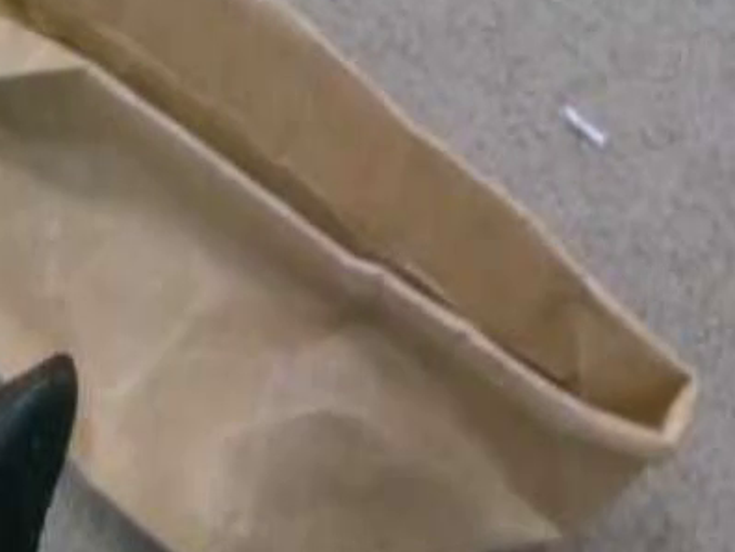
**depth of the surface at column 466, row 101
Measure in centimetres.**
25.6 centimetres

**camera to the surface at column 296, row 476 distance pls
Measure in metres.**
0.169 metres

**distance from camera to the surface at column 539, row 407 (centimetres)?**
15.7 centimetres

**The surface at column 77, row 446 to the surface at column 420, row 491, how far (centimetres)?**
6.6 centimetres

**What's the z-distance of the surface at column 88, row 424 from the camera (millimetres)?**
173 millimetres

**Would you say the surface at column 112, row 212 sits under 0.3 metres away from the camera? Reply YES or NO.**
YES

